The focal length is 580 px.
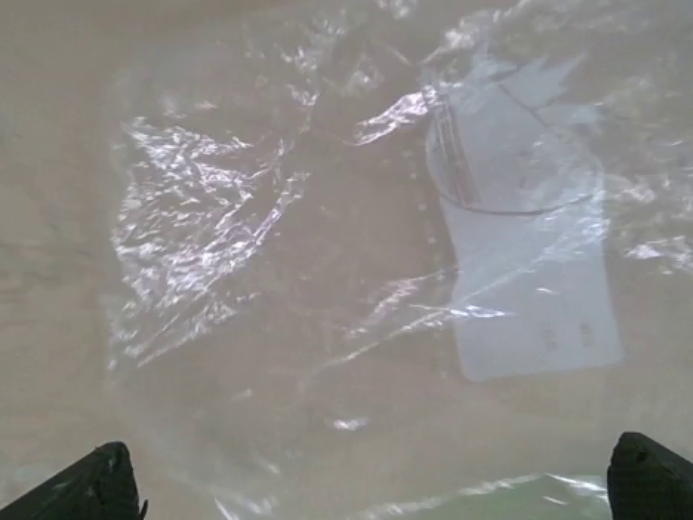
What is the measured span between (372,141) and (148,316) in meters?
0.141

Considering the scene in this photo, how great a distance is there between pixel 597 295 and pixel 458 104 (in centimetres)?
13.2

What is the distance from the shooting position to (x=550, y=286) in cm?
31.4

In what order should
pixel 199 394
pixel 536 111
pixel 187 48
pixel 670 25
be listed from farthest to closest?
pixel 670 25
pixel 536 111
pixel 187 48
pixel 199 394

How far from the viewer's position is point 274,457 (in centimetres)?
27.1

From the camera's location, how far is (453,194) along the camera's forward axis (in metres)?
0.309

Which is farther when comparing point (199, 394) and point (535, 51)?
point (535, 51)

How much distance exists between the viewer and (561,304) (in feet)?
1.030

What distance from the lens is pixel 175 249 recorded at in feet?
0.902

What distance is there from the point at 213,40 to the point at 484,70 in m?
0.148

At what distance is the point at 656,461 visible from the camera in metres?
0.079

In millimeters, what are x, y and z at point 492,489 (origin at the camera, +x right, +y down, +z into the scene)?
(75, 117, 291)

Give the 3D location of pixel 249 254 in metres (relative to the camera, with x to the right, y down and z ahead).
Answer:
(-0.047, -0.003, 0.282)

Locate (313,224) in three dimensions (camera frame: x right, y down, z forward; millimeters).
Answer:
(-16, -18, 291)

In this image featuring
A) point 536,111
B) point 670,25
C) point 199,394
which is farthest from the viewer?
point 670,25

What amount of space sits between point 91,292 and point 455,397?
0.600ft

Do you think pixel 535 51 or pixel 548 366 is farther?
pixel 535 51

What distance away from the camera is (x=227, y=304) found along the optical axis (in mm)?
276

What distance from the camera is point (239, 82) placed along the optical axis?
29.3cm

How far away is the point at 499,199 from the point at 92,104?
21.2 centimetres

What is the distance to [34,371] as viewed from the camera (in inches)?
10.02

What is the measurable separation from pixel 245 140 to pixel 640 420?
0.262 metres

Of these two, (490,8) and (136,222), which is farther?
(490,8)
